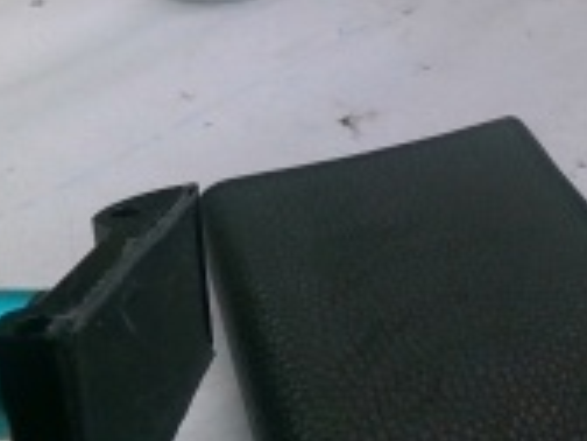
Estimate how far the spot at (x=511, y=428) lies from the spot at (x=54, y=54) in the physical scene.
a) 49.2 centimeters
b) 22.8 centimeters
b
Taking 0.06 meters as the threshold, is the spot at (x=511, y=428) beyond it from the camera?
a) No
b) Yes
b
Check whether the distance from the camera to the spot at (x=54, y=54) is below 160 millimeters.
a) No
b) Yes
a
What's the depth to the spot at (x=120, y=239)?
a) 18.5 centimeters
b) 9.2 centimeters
b
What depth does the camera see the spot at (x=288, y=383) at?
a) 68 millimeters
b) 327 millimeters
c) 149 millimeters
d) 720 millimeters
c
